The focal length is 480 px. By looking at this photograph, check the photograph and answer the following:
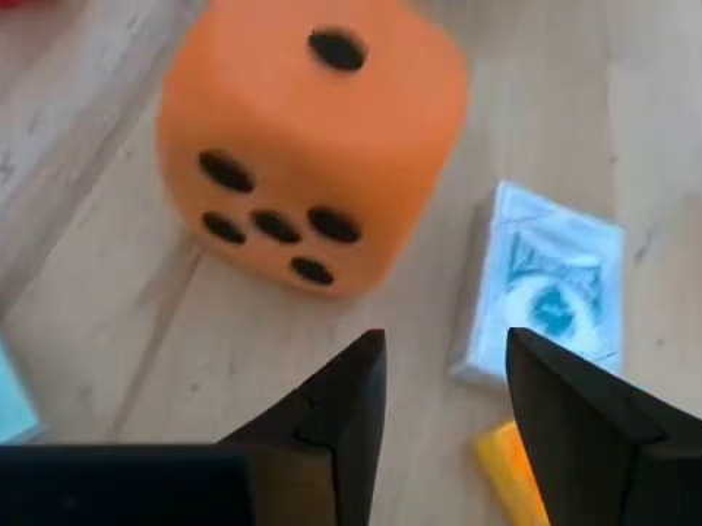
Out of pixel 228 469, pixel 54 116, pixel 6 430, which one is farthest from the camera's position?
pixel 54 116

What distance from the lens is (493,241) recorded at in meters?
0.19

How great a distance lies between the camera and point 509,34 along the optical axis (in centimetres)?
29.8

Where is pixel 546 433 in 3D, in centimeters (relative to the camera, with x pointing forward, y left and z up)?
(7.9, -3.4, -3.0)

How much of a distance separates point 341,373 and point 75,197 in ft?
0.50

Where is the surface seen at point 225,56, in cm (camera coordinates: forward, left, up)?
(12.5, 3.2, 5.3)

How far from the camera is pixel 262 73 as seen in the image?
0.12 meters

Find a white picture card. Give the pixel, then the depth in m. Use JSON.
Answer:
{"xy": [543, 298], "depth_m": 0.186}

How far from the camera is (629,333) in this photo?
21.1cm

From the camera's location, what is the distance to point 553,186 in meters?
0.24

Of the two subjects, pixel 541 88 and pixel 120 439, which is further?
pixel 541 88

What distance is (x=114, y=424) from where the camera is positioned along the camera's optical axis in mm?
154

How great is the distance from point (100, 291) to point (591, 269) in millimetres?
194

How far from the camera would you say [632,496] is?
0.05m

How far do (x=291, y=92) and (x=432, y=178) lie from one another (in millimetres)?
44

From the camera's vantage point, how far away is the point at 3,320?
6.37 inches

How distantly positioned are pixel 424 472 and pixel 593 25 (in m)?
0.33

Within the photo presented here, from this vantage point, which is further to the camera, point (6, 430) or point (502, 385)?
point (502, 385)
